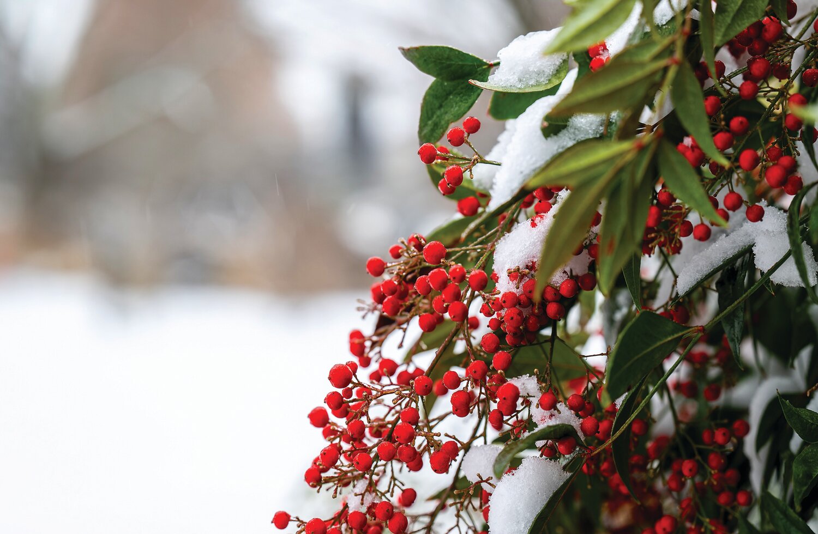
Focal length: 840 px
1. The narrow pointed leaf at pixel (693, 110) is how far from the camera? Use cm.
28.5 cm
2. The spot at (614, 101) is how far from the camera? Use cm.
27.4 cm
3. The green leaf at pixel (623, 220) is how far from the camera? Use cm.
27.5 cm
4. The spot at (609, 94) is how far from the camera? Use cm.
27.3 cm
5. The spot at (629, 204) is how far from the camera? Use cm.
27.4 cm
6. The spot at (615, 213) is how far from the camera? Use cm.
27.8 cm
